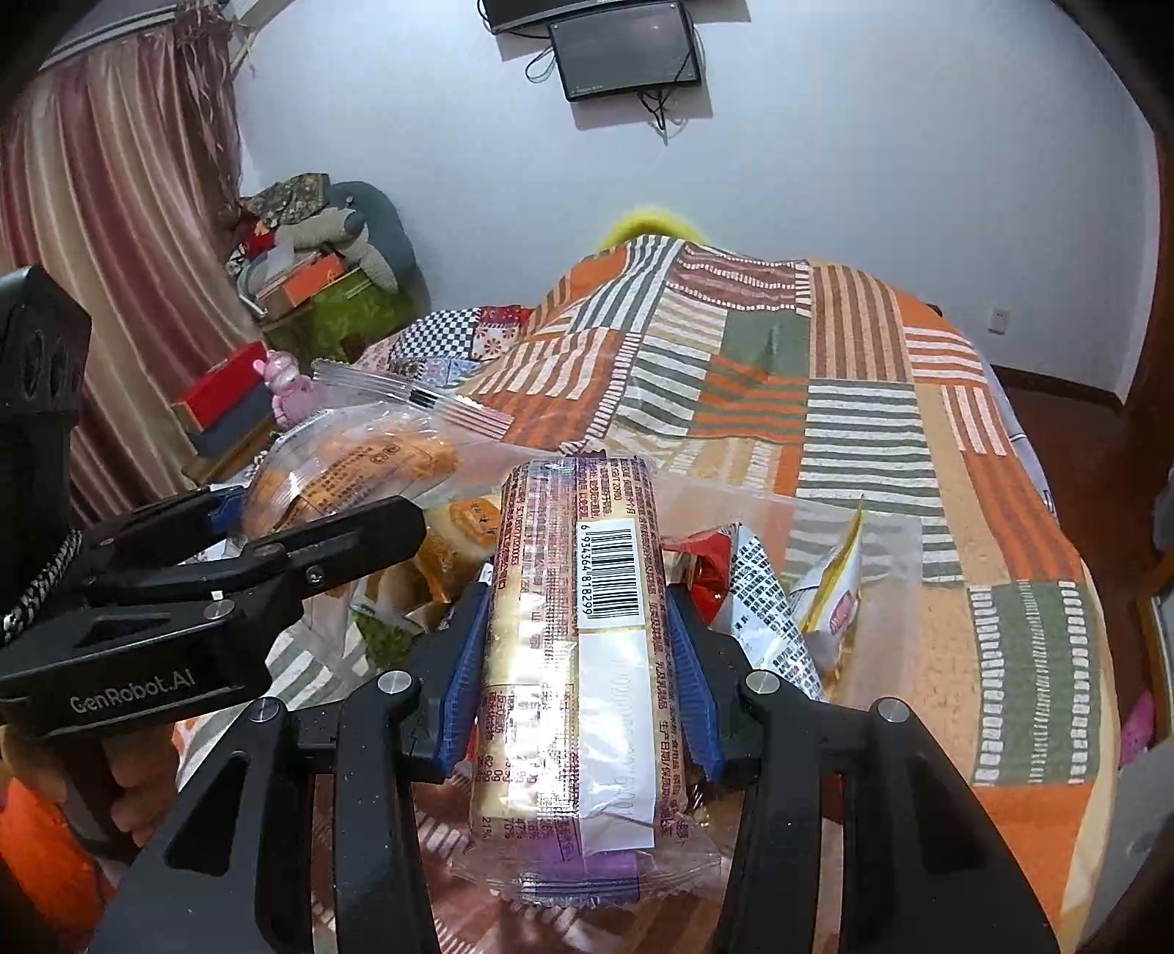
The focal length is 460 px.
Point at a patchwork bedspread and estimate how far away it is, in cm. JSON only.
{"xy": [797, 379], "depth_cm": 44.4}
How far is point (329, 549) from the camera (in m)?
0.102
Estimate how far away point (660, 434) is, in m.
0.440
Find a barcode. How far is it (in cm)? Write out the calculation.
Position in the image: (609, 591)
Edges: (577, 573), (639, 572)
Span in the image = √((639 - 577)² + (573 - 572)²) = 62 px
True span ≈ 1.5 cm
Depth = focal length × true span / span in the image = 460 × 1.5 / 62 = 11.1 cm
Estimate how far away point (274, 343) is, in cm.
135.7
